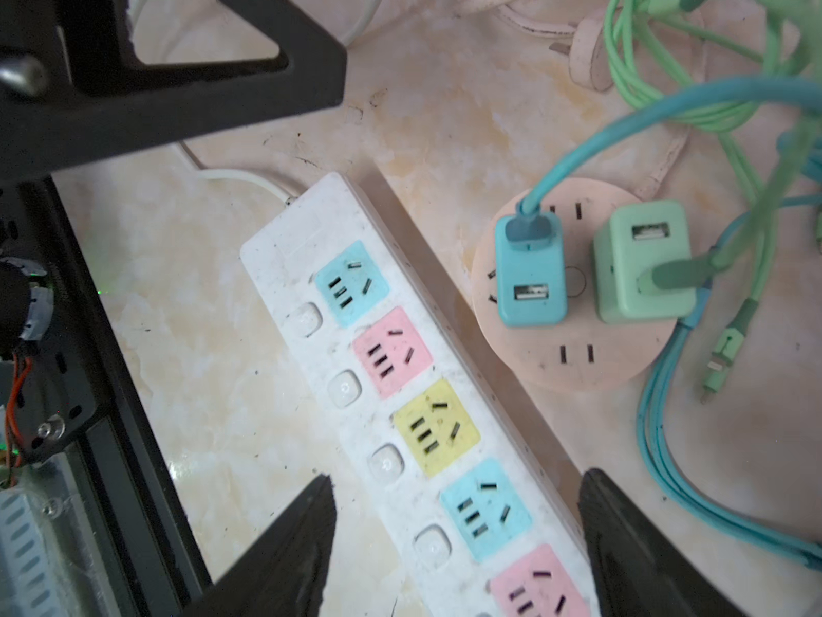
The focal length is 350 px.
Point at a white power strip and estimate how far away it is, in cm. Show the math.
Location: (308, 251)
Edge pixels: (353, 465), (485, 380)
Size in the image = √((485 − 353)² + (465 − 380)²) = 157 px
True size ≈ 7.9 cm
Depth = focal length × true size ÷ size in the image = 350 × 7.9 ÷ 157 = 17.6 cm
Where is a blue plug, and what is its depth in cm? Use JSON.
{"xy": [530, 283], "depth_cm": 13.1}
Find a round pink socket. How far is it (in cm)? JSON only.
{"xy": [575, 368], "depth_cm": 16.6}
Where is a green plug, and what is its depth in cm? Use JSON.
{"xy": [642, 261], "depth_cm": 12.6}
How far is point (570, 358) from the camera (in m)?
0.17
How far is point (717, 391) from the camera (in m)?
0.18
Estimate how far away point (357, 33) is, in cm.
23.1
